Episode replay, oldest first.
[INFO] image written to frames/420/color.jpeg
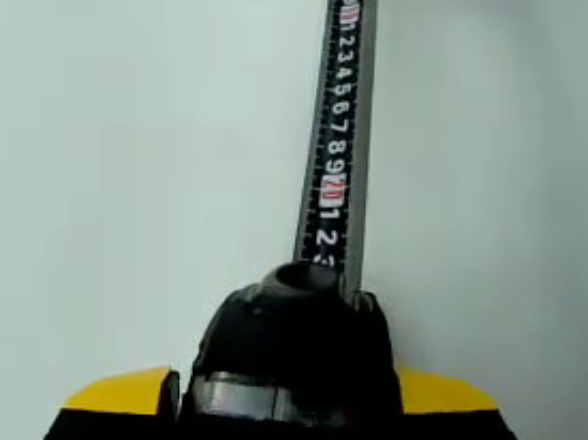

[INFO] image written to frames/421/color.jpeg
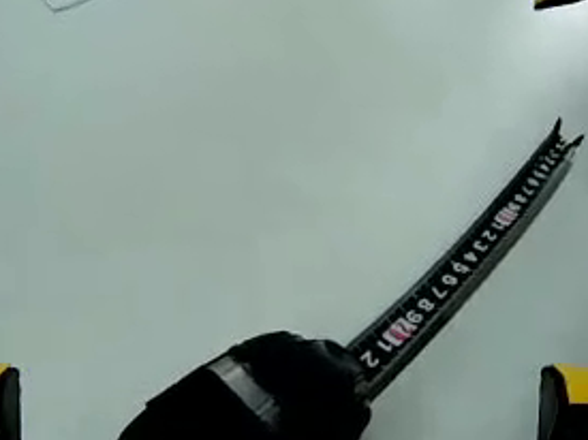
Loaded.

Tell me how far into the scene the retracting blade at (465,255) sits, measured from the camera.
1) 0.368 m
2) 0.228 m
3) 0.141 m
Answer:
2)
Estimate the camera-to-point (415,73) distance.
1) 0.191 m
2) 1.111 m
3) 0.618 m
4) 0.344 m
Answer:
4)
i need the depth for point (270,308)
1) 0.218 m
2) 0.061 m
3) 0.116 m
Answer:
1)
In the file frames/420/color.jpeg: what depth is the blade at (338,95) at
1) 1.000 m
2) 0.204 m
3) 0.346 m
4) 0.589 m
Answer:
2)
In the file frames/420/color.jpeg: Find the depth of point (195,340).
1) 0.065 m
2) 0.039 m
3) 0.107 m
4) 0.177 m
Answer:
4)
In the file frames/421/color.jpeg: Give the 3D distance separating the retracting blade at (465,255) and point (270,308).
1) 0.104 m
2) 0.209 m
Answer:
1)
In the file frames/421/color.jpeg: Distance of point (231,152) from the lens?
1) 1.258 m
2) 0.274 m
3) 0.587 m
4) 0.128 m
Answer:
2)
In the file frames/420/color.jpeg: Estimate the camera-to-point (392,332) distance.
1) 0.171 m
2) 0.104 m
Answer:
1)
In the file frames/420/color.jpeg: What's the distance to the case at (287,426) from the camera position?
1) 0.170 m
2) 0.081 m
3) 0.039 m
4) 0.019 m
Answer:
2)
